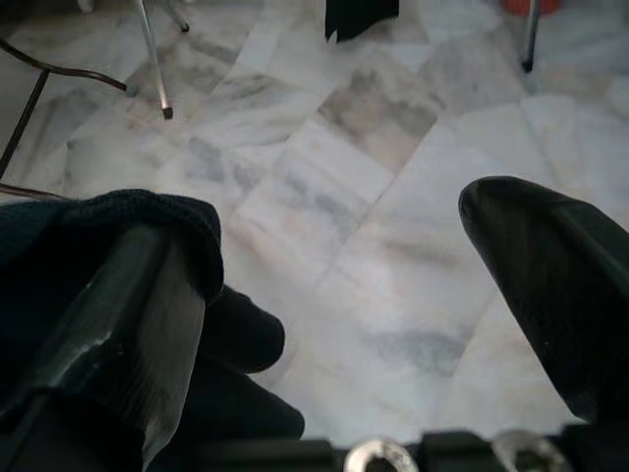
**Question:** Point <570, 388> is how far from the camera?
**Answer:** 6.8 centimetres

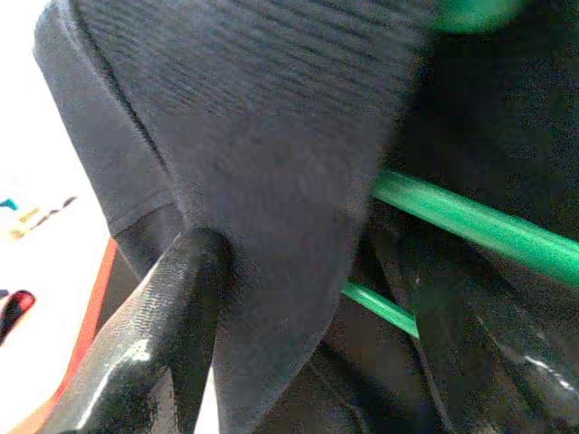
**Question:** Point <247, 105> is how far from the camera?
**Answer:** 6.7 centimetres

